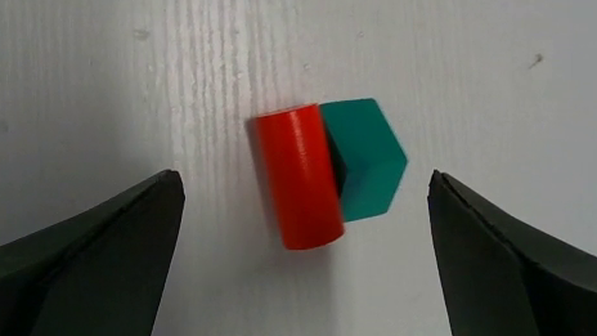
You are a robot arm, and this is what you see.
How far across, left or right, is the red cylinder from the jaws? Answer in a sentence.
That's 0.4 centimetres to the left.
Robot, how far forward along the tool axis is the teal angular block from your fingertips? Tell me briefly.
2.7 centimetres.
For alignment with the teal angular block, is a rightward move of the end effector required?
Yep
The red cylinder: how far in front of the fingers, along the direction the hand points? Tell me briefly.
Approximately 1.7 centimetres.
